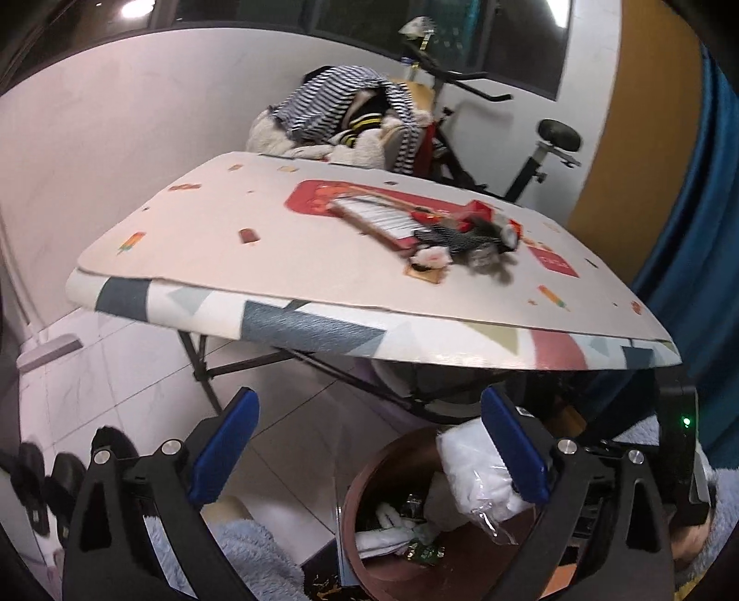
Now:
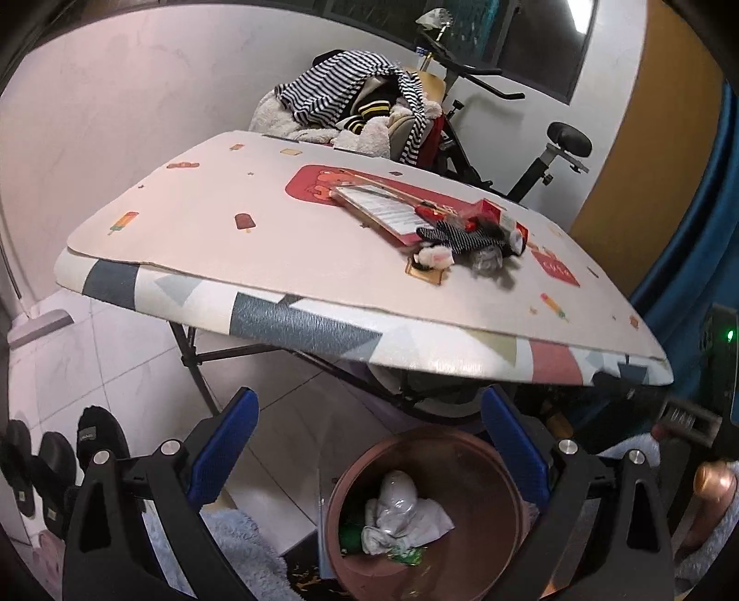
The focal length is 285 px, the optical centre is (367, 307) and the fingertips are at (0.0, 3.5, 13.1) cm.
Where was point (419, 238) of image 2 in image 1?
[416, 241]
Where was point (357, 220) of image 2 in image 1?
[356, 228]
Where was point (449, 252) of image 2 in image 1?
[445, 251]
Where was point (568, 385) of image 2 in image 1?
[573, 371]
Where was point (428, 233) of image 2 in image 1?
[424, 236]
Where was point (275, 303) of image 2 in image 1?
[282, 308]
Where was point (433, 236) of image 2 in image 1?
[429, 237]
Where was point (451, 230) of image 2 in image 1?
[446, 231]
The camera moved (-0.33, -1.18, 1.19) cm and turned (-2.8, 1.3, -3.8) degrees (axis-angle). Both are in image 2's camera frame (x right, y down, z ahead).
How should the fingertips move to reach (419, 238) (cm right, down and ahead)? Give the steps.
Same point in image 1: (416, 241)
Lens distortion: small
Without the rotation = (416, 241) rotated by (2.8, -1.3, 3.8) degrees = (415, 230)
Shift in y = 230 - 238 = -8 px, too small to triangulate
Depth ≈ 31.2 cm
Right of the camera ≈ 5.9 cm
Down from the camera ≈ -7.8 cm
Offset = (right, down, depth) - fingertips = (5.9, -7.8, 31.2) - (0.0, 3.5, 13.1) = (5.9, -11.3, 18.1) cm
Between the fingers? no
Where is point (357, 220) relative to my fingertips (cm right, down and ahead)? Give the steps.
Same point in image 1: (356, 228)
Lens distortion: small
Without the rotation = (356, 228) rotated by (2.8, -1.3, 3.8) degrees = (355, 212)
Shift in y = 212 - 220 = -8 px, too small to triangulate
Depth ≈ 33.8 cm
Right of the camera ≈ -1.2 cm
Down from the camera ≈ -10.7 cm
Offset = (right, down, depth) - fingertips = (-1.2, -10.7, 33.8) - (0.0, 3.5, 13.1) = (-1.2, -14.2, 20.7) cm
Between the fingers? no
